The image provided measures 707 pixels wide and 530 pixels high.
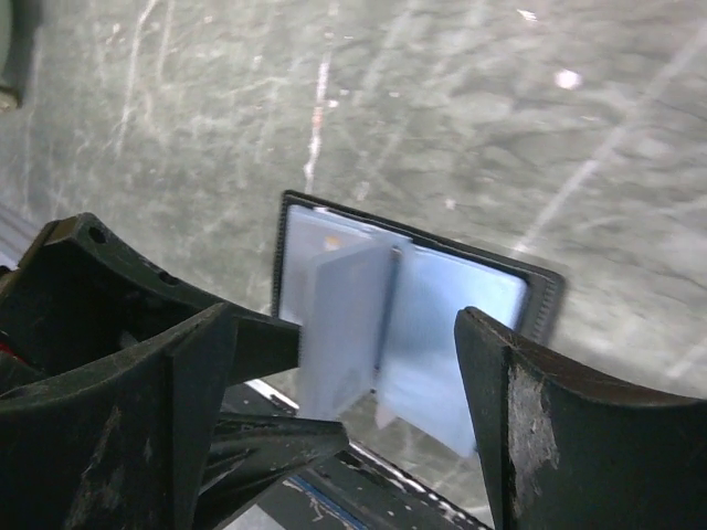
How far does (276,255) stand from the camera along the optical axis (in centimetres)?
27.1

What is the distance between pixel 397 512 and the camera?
27.0 cm

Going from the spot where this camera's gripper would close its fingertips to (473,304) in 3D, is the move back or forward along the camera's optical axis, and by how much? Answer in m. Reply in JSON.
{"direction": "forward", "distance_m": 0.047}

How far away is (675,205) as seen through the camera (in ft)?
0.51

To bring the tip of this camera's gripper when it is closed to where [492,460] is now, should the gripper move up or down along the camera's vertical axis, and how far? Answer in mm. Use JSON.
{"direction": "down", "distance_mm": 31}

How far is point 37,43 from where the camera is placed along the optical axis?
375mm

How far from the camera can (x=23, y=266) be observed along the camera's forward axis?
14.5 cm

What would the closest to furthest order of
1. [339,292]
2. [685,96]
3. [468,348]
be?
[468,348]
[685,96]
[339,292]

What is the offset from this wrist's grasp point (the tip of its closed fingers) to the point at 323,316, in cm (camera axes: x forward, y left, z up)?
(4.0, 1.4, -0.7)

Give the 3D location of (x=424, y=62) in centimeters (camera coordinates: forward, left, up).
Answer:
(19.4, -2.8, 9.0)

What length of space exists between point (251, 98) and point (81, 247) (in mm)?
140

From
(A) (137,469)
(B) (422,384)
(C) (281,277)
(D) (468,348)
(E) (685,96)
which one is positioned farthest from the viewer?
(C) (281,277)

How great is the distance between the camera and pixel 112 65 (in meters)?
0.32

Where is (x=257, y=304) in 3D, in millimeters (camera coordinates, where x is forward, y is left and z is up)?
(296, 71, -29)

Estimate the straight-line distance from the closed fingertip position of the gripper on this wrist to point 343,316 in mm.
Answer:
52

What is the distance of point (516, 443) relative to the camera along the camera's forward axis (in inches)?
3.43

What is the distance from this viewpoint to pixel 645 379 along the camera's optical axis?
175 millimetres

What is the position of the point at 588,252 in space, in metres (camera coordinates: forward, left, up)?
(0.176, -0.092, 0.004)

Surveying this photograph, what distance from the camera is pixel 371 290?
0.21m

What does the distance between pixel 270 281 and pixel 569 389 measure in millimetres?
232

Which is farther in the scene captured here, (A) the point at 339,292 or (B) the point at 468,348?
(A) the point at 339,292

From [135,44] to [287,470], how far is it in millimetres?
300

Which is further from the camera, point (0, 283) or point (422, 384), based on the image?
point (422, 384)

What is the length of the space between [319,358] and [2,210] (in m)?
0.53

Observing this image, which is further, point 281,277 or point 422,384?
point 281,277

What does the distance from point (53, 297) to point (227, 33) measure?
0.18m

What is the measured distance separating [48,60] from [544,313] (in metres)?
0.44
